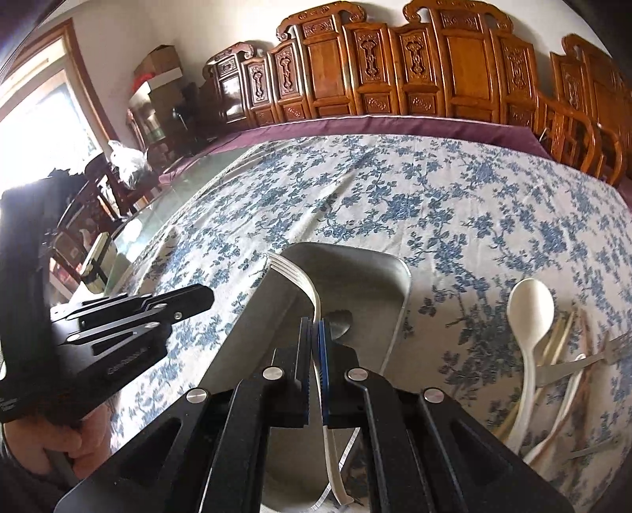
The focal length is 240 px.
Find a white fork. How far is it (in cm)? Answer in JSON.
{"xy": [286, 268], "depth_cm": 15.3}
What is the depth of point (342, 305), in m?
0.236
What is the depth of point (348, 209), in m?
0.336
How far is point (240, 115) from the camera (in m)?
1.358
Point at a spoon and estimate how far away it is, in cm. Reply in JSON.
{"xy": [341, 319], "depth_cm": 22.4}
